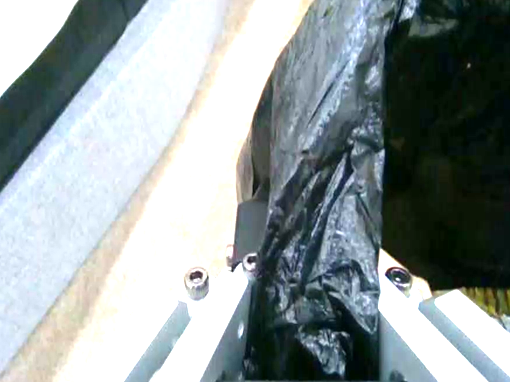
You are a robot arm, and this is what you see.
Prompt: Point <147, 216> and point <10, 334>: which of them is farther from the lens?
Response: point <147, 216>

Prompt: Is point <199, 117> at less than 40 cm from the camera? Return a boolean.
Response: false

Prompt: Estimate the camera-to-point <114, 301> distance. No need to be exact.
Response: 44 cm

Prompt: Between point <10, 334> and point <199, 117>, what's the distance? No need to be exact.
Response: 40 cm

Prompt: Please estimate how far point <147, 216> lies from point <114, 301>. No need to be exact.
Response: 11 cm

